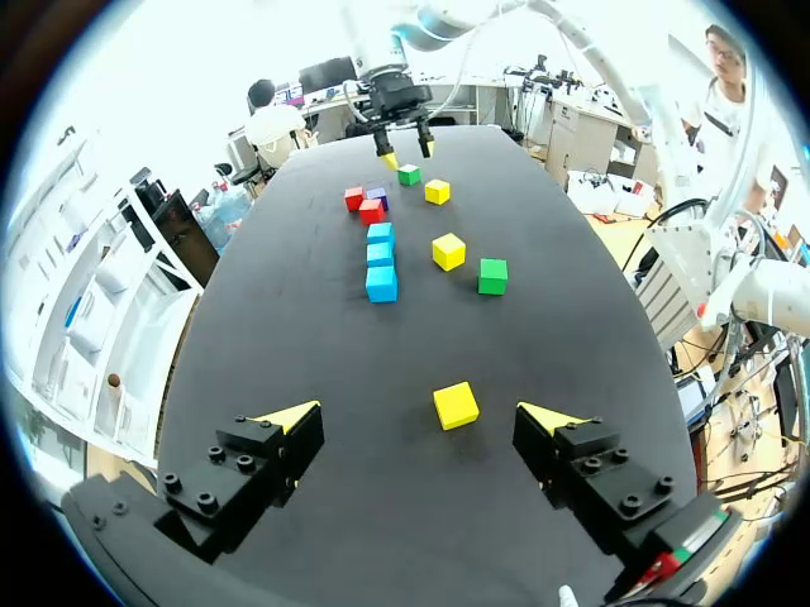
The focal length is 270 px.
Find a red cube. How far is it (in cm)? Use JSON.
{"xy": [372, 214], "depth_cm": 38.6}
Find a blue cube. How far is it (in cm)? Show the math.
Position in the image: (381, 278)
Edges: (381, 267), (381, 301)
Span in the image = 301 − 267 = 34 px
True span ≈ 3.9 cm
Distance from the camera = focal length × true span ÷ span in the image = 270 × 3.9 ÷ 34 = 31.0 cm
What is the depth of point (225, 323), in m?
0.312
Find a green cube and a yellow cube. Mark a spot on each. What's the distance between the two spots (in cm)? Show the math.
Green cube: pixel (494, 277), depth ≈ 28.0 cm
Yellow cube: pixel (448, 247), depth ≈ 31.1 cm
Gap in the image plane ≈ 6.1 cm
Depth gap = 31.1 − 28.0 = 3.1 cm
Total distance = √(gap in the image plane² + depth gap²) = √(6.1² + 3.1²) = 6.8 cm
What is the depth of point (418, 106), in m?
0.395
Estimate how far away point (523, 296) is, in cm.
29.8
